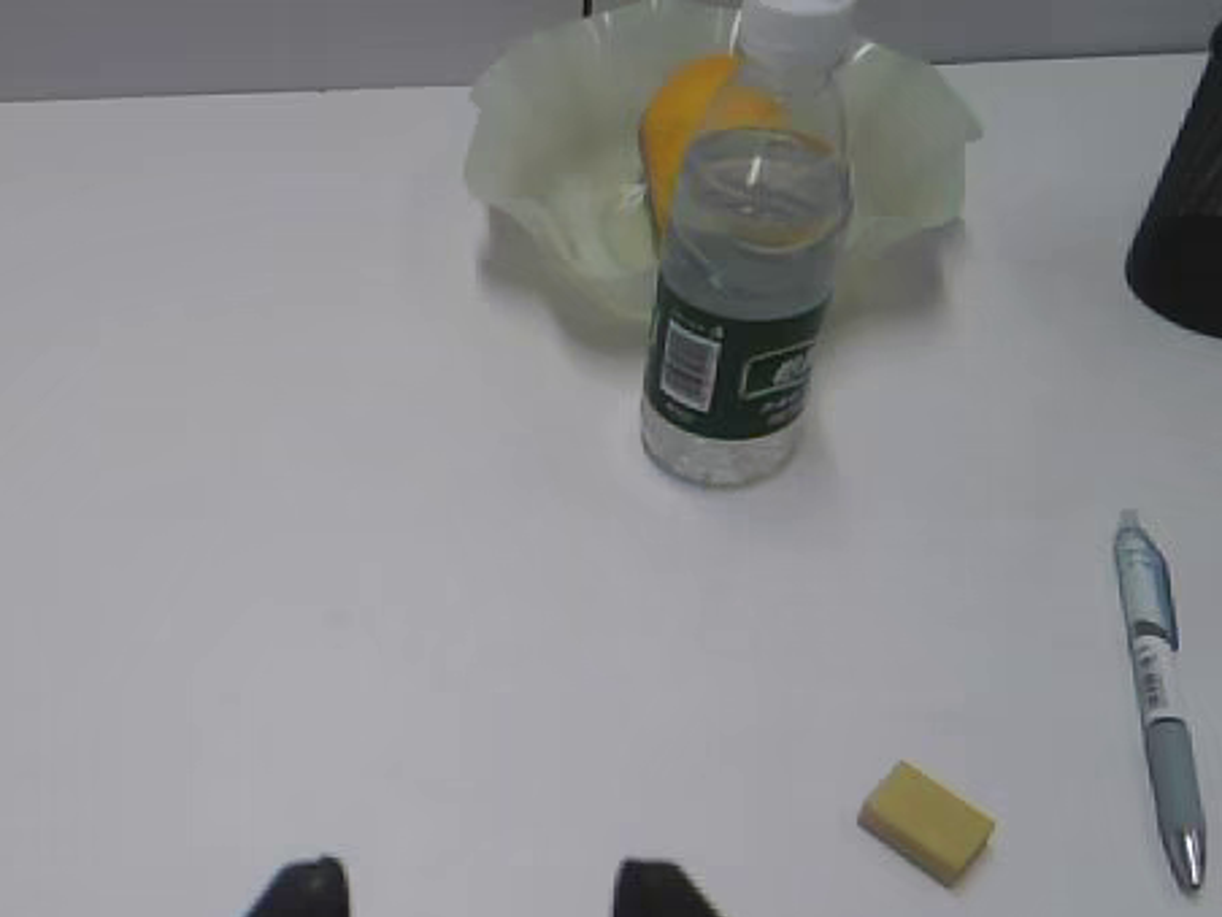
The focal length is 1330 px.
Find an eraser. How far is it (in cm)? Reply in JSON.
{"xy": [928, 823], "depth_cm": 38.5}
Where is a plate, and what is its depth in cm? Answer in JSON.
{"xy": [539, 163], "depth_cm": 59.2}
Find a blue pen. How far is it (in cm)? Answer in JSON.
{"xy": [1155, 696], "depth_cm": 41.5}
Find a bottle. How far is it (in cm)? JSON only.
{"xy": [747, 298], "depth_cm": 42.8}
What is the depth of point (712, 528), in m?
0.48
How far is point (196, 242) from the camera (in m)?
0.60
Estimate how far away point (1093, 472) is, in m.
0.49
